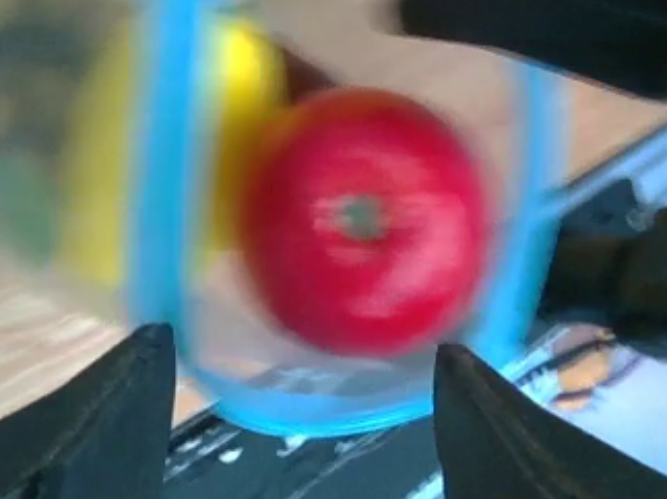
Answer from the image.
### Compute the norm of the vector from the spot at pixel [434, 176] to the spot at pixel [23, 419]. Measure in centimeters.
~14.7cm

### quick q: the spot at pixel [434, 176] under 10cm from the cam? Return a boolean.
false

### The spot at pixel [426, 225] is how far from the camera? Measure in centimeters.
~22.2cm

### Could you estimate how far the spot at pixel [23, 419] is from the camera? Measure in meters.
~0.098m

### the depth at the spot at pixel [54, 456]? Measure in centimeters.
~8.5cm

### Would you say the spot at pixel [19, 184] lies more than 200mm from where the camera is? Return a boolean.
true

